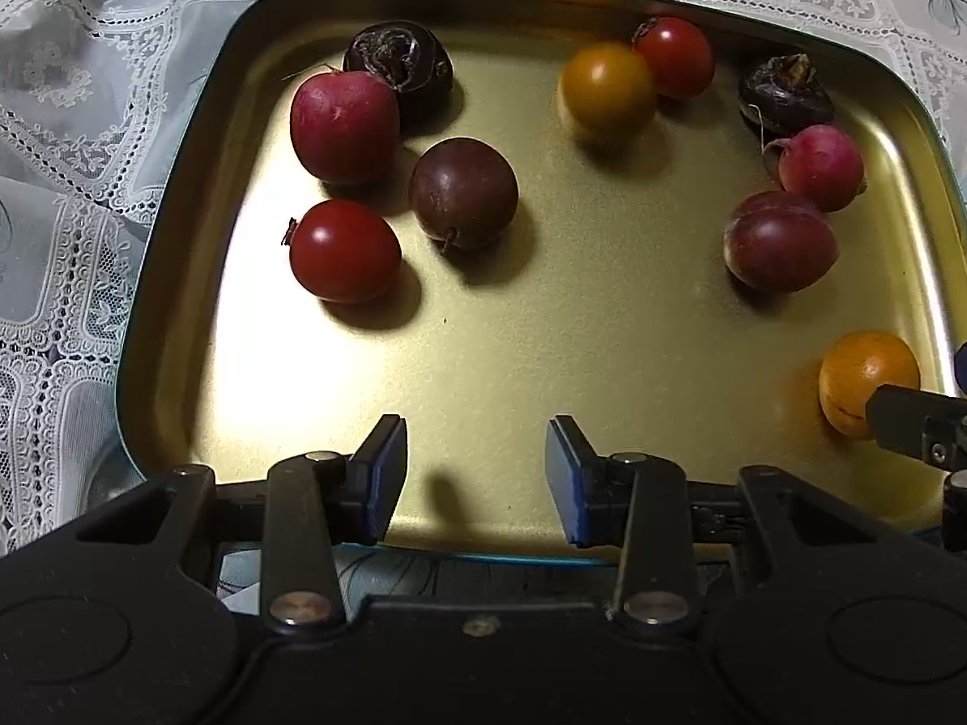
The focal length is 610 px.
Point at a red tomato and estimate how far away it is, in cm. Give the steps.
Location: (347, 259)
Edges: (293, 223), (392, 283)
Span in the image = √((392 − 293)² + (283 − 223)²) = 116 px
Actual span ≈ 3.9 cm
Depth = focal length × actual span ÷ span in the image = 610 × 3.9 ÷ 116 = 20.5 cm
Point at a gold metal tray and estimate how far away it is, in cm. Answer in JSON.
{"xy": [603, 313], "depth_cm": 21.3}
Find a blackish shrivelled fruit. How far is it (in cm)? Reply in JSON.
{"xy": [405, 54], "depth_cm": 22.2}
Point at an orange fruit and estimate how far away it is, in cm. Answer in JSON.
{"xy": [864, 361], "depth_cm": 17.4}
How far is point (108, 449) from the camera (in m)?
0.160
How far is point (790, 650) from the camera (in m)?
0.048
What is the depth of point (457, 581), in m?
0.175
